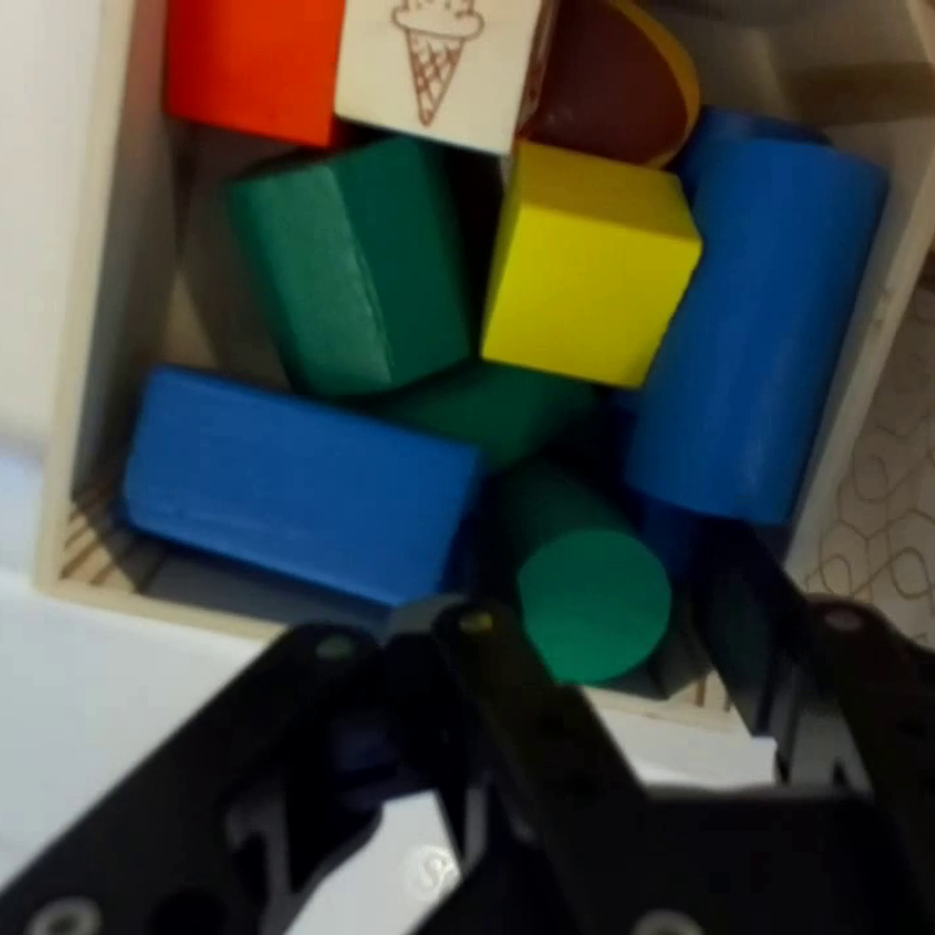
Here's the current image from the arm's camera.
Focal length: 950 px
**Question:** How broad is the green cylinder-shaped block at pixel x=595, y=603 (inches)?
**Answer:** 0.9

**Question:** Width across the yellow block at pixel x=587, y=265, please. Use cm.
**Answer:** 3.2

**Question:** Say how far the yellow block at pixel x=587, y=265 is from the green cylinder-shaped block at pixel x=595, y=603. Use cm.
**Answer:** 5.6

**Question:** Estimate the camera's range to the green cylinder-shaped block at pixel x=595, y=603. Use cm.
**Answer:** 16.2

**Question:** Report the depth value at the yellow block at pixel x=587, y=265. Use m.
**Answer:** 0.151

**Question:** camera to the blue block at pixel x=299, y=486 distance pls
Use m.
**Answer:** 0.159

